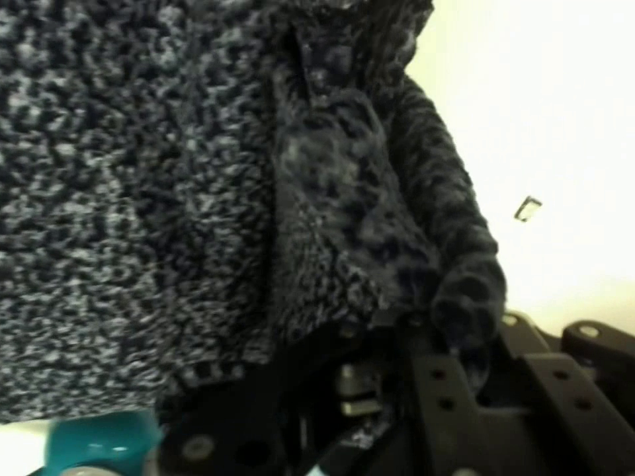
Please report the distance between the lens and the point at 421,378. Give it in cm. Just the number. 10
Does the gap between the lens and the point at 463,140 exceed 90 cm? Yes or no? no
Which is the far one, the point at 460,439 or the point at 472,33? point at 472,33
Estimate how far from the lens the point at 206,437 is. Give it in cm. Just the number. 9
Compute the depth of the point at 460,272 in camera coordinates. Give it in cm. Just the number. 13
